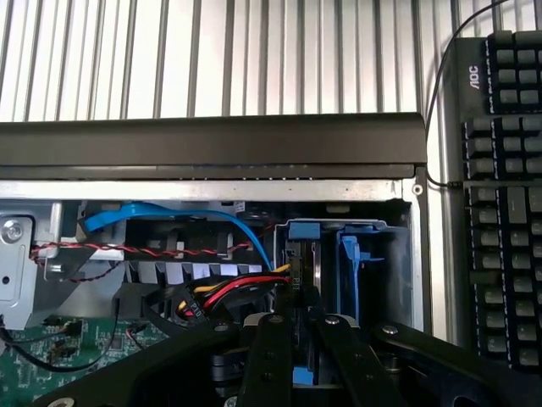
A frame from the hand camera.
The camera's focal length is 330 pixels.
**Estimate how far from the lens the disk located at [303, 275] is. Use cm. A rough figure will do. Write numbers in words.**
Eighteen centimetres

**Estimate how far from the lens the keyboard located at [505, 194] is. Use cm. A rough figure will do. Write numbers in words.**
Twenty-nine centimetres

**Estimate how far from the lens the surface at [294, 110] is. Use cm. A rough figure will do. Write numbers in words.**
Thirty-six centimetres

